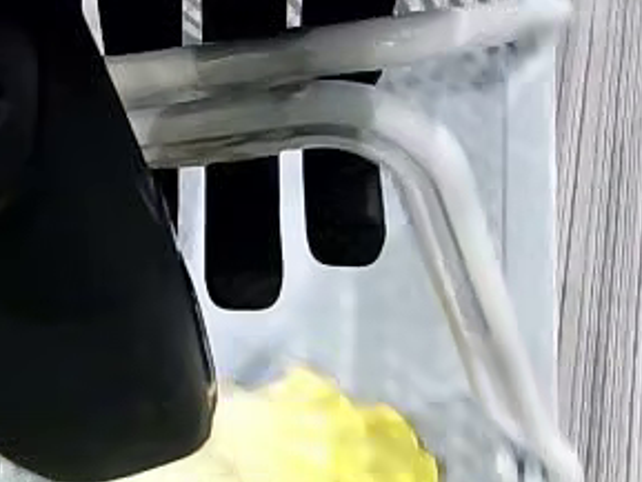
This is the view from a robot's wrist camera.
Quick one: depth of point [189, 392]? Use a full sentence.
The distance from the camera to point [189, 392] is 8.5 centimeters.

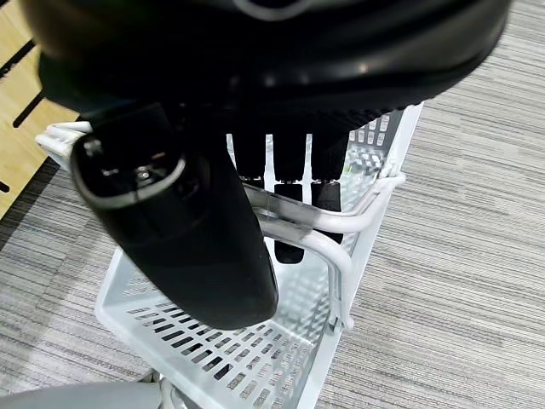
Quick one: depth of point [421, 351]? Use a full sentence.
The distance from the camera to point [421, 351] is 56.0 centimeters.

